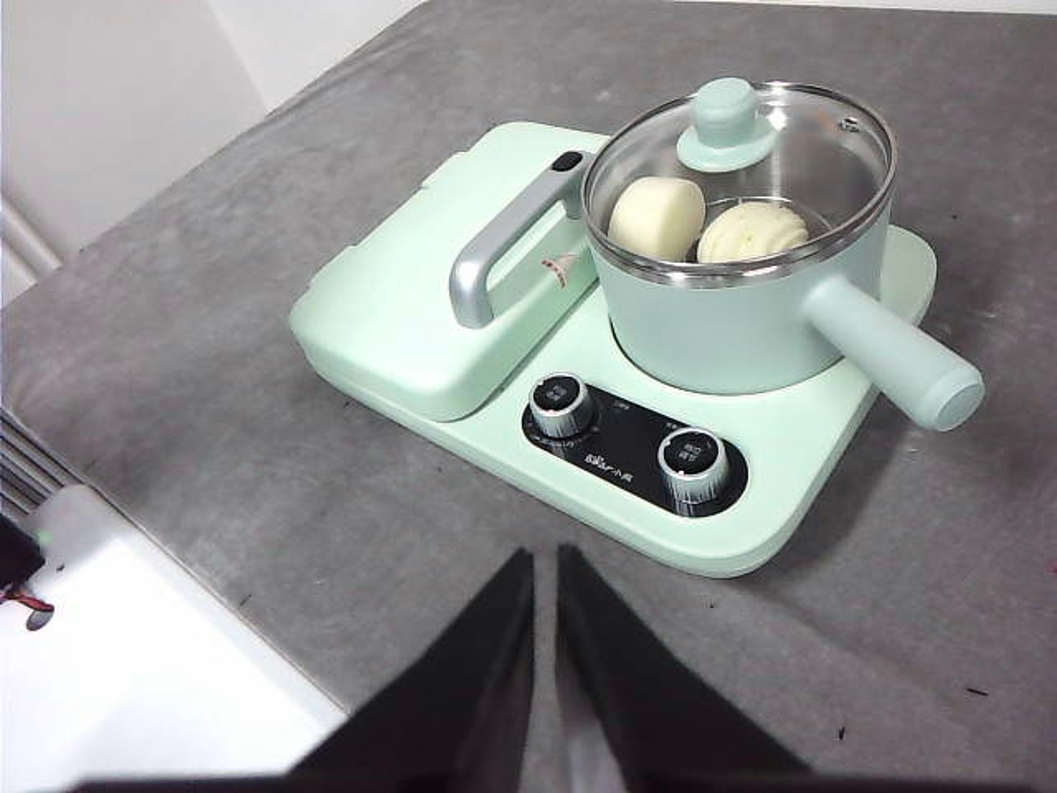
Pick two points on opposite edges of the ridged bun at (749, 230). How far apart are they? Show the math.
True size ≈ 5.4 cm
Edges: (699, 239), (805, 221)
Apparent size = sqrt((805 - 699)^2 + (239 - 221)^2) = 108 px
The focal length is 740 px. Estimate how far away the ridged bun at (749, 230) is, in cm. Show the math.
Depth = focal length * true size / apparent size = 740 * 5.4 / 108 = 37.0 cm
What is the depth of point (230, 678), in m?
0.430
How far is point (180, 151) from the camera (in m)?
1.464
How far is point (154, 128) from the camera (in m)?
1.411
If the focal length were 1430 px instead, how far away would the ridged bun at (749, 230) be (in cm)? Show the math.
Depth = focal length * true size / apparent size = 1430 * 5.4 / 108 = 71.5 cm
